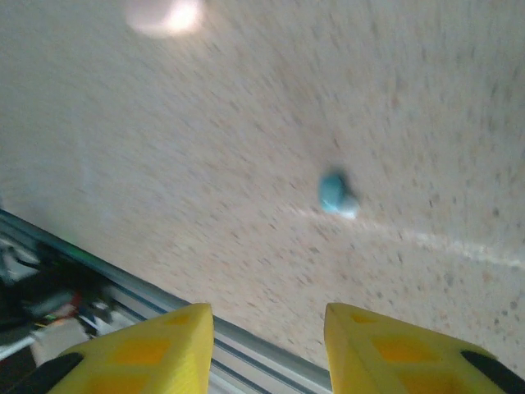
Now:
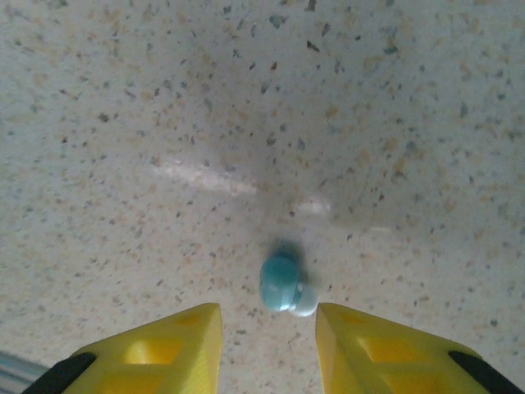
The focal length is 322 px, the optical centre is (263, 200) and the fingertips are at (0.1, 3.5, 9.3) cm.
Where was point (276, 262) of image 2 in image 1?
[329, 181]
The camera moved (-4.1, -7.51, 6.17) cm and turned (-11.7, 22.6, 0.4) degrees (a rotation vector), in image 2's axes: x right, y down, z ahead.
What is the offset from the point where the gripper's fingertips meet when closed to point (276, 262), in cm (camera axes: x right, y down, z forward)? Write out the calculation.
Same point in image 1: (329, 181)
Lens distortion: small
Corrected for the turn = (329, 181) rotated by (11.7, -22.6, -0.4) degrees = (200, 112)
Parallax in y = 112 − 262 = -150 px
Pixels from centre = 112 − 200 = -88 px
Depth = (focal length × move down − pixels from centre × move ahead) / parallax = (322 × (-7.51) − (-88) × 6.17) / (-150) = (-2418.22 − (-542.96)) / (-150) = -1875.26 / (-150) = 12.5 cm
Right of the camera = (x − centre x) × depth / focal length = (276 − 263) × 12.5 / 322 = 0.5 cm
Down from the camera = (y − centre y) × depth / focal length = (262 − 200) × 12.5 / 322 = 2.4 cm
From the fingertips = (right, down, depth) − fingertips = (0.5, 2.4, 12.5) − (0.1, 3.5, 9.3) = (0.4, -1.1, 3.2) cm
Would the fingertips close on that exact spot? no
